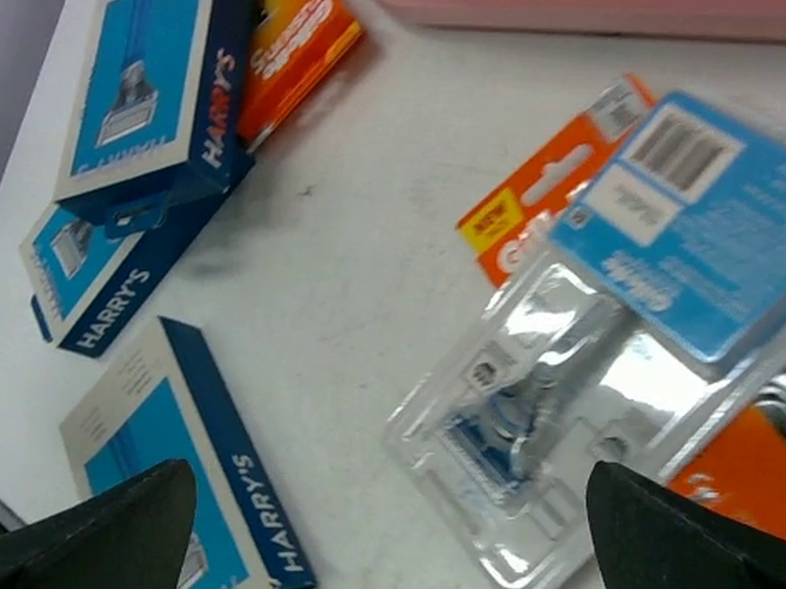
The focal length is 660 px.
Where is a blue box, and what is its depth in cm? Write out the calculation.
Position in the image: (711, 225)
Opposite edges: (641, 313), (785, 145)
Span in the image = √((785 − 641)² + (313 − 145)²) = 221 px
Physical span ≈ 6.9 cm
Depth = focal length × physical span ÷ span in the image = 660 × 6.9 ÷ 221 = 20.6 cm
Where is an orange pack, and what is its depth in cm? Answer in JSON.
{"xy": [307, 27], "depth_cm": 38.5}
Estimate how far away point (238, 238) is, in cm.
41.9
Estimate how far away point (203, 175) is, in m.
0.359
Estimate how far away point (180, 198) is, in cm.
38.6
